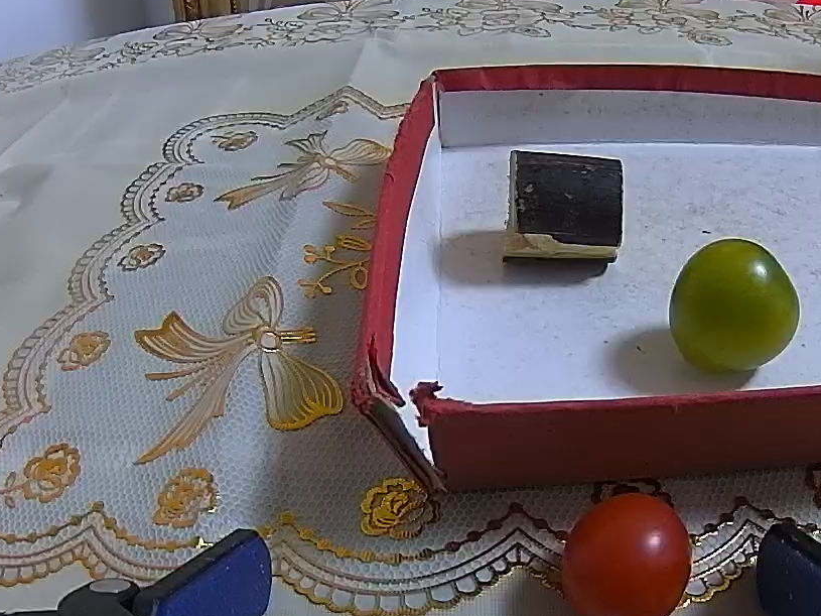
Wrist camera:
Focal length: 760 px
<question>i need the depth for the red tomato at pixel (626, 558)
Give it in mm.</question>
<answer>The camera is 134 millimeters from the red tomato at pixel (626, 558).</answer>
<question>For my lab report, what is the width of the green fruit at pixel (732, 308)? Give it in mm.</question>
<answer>Looks like 34 millimeters.</answer>
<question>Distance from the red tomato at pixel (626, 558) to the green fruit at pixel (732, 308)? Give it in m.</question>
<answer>About 0.078 meters.</answer>
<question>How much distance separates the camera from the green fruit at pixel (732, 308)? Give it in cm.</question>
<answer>That's 18.4 centimeters.</answer>
